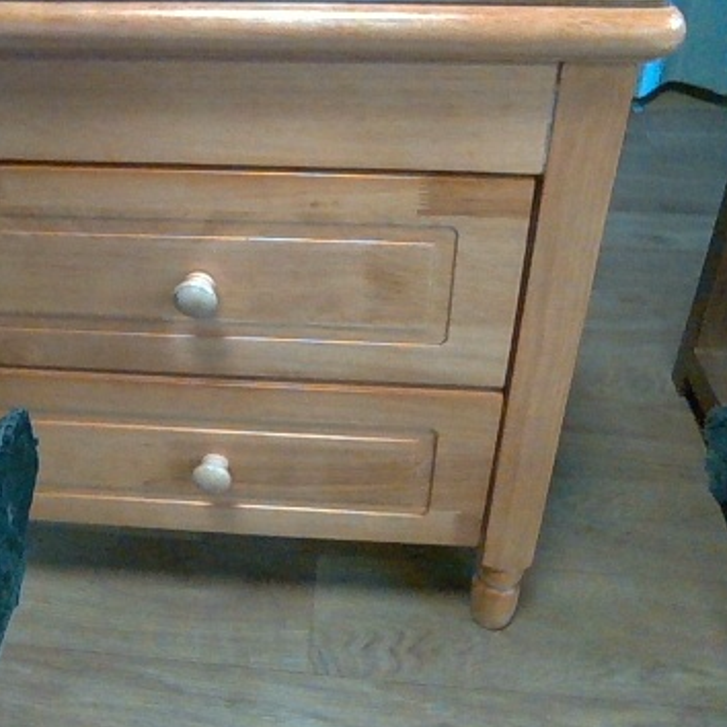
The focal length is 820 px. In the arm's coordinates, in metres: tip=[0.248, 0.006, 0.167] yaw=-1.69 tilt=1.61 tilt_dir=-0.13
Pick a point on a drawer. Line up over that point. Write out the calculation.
Drawer: pixel (198, 274)
Where the gripper would land: below the image
Gap right in the image: about -0.066 m
Gap up in the image: about 0.334 m
Image right, in the arm's axes = (cos(yaw), sin(yaw)) = (cos(-1.69), sin(-1.69)) = (-0.119, -0.993)
Image up, in the arm's axes = (-sin(yaw), cos(yaw)) = (0.993, -0.119)
Move = gap right * image right + gap up * image up = -0.066 * (-0.119, -0.993) + 0.334 * (0.993, -0.119) = (0.340, 0.026) m
Target = tip + move = (0.248, 0.006) + (0.340, 0.026) = (0.588, 0.032) m
Length of the move = sqrt(0.340^2 + 0.026^2) = 0.341 m
Lined up to begin with (within 0.02 m)? 0.341 >= 0.02, so no
